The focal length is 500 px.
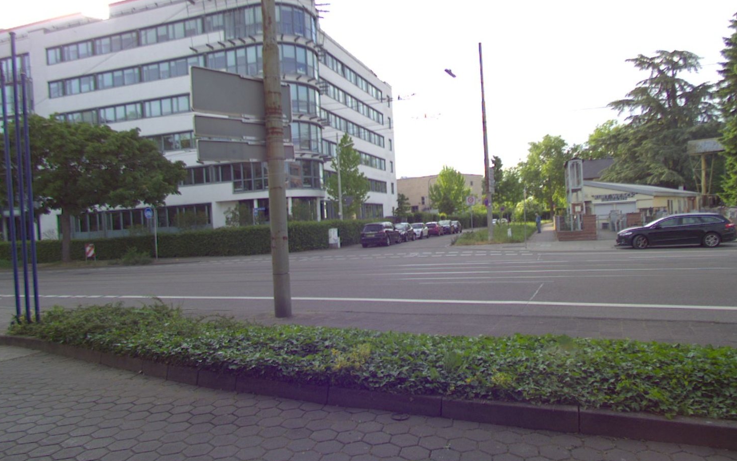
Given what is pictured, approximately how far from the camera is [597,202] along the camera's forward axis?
4227 cm

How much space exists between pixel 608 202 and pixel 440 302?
36.1 metres

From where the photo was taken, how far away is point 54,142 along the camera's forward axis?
97.7 feet

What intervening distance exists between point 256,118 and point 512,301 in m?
6.20

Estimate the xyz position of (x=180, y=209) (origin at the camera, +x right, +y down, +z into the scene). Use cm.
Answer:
(-1774, -192, 4807)

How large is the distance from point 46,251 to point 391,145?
1844 inches

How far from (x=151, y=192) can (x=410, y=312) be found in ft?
82.4

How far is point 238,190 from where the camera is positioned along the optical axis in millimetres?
45465

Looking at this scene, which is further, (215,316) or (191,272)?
(191,272)

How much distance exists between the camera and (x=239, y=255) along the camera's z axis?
32.8m

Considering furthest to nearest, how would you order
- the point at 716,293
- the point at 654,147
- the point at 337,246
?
the point at 654,147
the point at 337,246
the point at 716,293

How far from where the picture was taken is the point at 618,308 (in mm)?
9098

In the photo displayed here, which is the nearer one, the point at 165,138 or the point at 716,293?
the point at 716,293

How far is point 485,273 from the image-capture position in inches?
607

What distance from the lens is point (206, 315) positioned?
10486 millimetres

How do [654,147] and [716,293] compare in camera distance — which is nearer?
[716,293]

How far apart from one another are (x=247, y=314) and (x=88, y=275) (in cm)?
1930

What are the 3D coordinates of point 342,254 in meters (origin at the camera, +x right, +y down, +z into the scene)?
(-1.59, 1.40, 30.91)

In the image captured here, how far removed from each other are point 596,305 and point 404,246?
25000mm

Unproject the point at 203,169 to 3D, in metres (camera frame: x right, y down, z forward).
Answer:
(-14.01, -5.03, 43.31)

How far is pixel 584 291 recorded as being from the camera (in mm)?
10953

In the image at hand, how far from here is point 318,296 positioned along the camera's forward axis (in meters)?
12.8

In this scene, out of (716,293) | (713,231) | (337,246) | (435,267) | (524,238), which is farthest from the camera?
(337,246)
